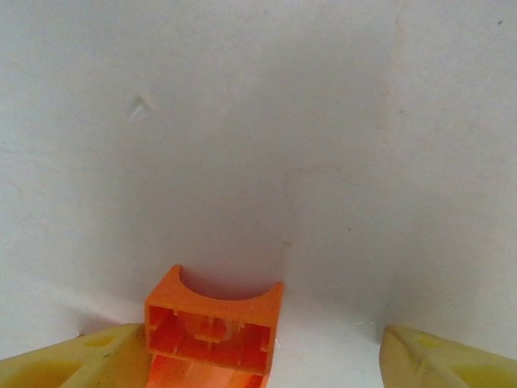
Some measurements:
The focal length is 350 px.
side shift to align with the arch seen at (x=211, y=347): 14 millimetres left
